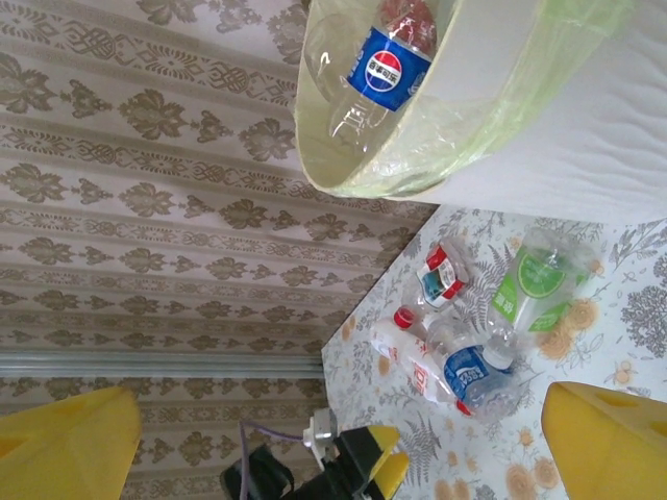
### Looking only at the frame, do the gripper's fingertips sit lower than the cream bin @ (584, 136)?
Yes.

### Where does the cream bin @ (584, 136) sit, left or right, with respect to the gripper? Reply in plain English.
right

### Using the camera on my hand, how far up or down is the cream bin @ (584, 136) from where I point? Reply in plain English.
Nudge it 3.2 cm up.

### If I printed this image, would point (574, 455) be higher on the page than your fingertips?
No.

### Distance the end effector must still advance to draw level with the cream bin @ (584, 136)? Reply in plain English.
Still 16.7 cm.

